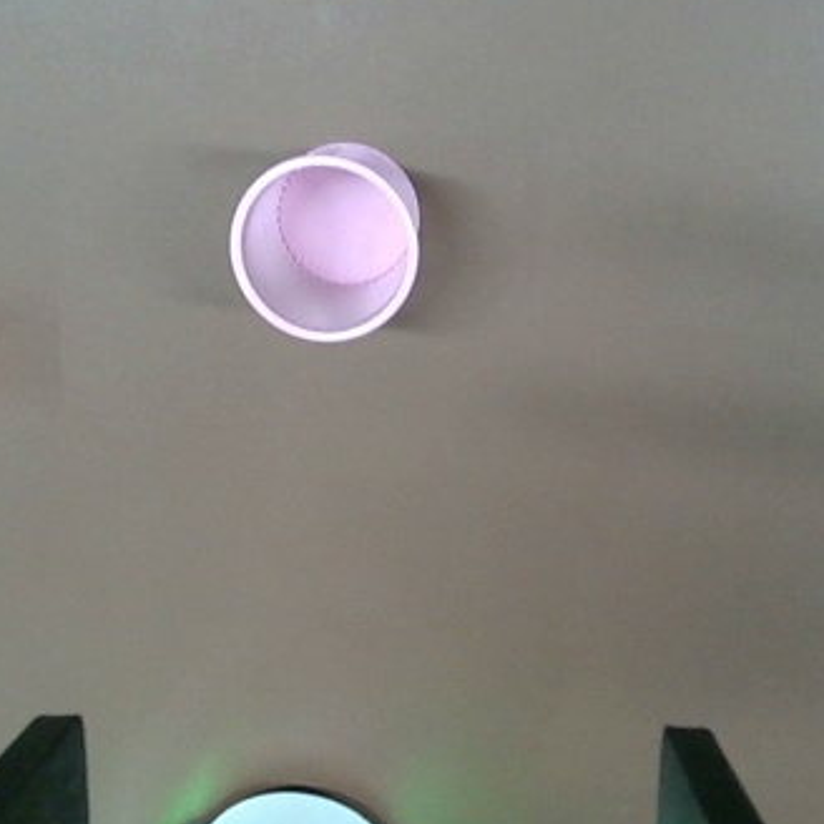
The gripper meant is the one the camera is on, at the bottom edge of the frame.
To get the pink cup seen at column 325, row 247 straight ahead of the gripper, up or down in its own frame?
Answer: Up.
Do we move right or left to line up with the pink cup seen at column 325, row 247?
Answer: Left.
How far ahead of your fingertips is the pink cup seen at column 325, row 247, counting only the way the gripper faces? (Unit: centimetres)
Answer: 40.1 centimetres.
